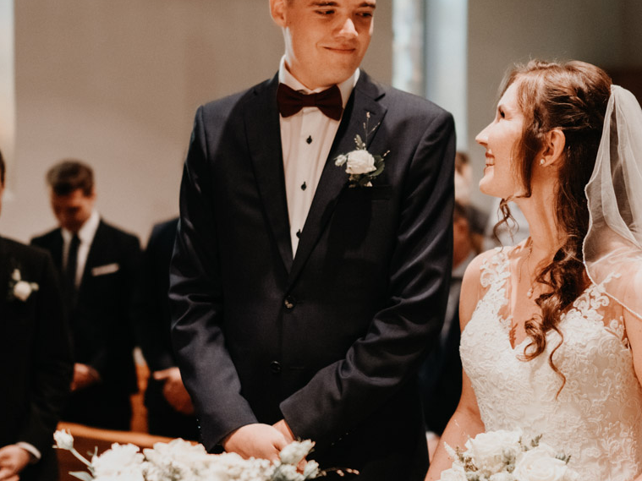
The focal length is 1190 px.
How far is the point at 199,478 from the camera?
5.22ft

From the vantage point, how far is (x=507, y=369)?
2279mm

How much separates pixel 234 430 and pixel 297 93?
0.71 meters

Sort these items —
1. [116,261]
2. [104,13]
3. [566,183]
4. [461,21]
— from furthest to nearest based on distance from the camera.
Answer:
[461,21] > [104,13] > [116,261] > [566,183]

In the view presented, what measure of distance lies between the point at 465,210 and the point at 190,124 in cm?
254

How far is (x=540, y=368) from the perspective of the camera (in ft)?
7.37

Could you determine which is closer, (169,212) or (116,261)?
(116,261)

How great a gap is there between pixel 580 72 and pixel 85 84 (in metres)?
4.67

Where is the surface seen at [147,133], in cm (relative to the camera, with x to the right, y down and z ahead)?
(-97, -60, 689)

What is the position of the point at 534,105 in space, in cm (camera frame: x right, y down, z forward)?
(40, -25, 221)

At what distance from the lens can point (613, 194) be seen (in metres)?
2.20

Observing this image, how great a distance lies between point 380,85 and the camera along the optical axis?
8.48 feet

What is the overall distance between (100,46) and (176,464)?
522 cm

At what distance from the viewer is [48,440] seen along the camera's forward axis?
3.73 meters

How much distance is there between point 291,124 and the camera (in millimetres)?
2533

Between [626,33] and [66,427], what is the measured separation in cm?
992

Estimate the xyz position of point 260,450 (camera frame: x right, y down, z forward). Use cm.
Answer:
(-11, 39, 223)

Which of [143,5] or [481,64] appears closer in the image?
[143,5]

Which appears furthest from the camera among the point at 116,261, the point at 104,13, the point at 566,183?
the point at 104,13

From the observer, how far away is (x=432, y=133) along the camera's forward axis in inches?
97.0

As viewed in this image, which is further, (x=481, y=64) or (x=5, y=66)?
(x=481, y=64)

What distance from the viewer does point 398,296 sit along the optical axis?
93.6 inches

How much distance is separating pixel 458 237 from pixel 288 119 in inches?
90.4
